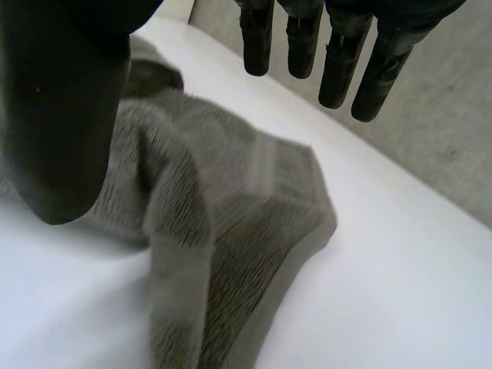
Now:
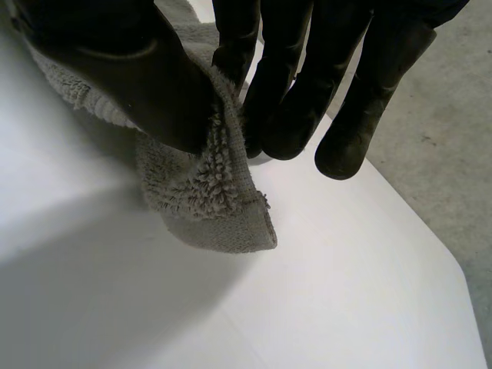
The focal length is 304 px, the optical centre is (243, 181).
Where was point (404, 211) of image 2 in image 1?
out of view
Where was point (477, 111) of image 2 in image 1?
out of view
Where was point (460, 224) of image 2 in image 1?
out of view
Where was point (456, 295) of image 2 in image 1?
out of view
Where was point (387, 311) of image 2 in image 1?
out of view
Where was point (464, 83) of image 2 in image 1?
out of view
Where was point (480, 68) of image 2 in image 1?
out of view
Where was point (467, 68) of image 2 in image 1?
out of view
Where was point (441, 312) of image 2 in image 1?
out of view
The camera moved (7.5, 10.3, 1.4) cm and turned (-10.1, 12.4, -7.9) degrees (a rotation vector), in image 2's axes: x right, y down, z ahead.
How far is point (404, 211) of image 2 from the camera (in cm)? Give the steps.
Match in image 1: out of view, so can't triangulate
Depth by eye ≈ 57.3 cm
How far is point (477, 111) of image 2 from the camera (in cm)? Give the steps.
Match in image 1: out of view, so can't triangulate
Depth by eye ≈ 52.4 cm
